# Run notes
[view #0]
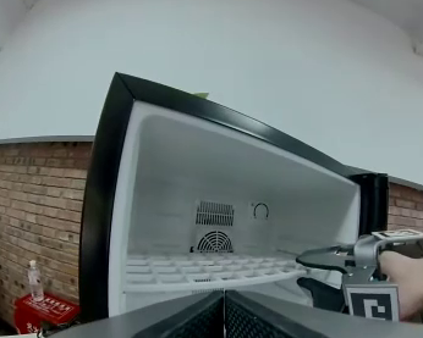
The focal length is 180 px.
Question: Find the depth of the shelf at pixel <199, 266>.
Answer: About 23.3 cm.

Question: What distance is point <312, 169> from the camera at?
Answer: About 21.9 cm.

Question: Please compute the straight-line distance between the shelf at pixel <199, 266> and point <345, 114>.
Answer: About 100.7 cm.

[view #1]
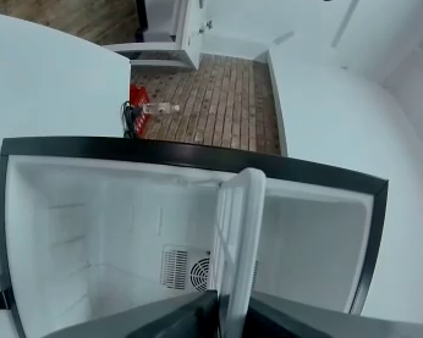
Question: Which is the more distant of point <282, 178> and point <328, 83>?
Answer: Point <328, 83>.

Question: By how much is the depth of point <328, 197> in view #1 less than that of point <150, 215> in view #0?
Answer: 15.9 cm.

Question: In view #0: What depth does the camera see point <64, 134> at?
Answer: About 82.0 cm.

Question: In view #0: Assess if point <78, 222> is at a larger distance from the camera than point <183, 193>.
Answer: Yes.

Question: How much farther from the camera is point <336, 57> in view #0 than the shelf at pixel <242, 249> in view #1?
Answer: 83.6 cm.

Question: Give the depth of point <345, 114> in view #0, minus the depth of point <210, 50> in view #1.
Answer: -107.8 cm.

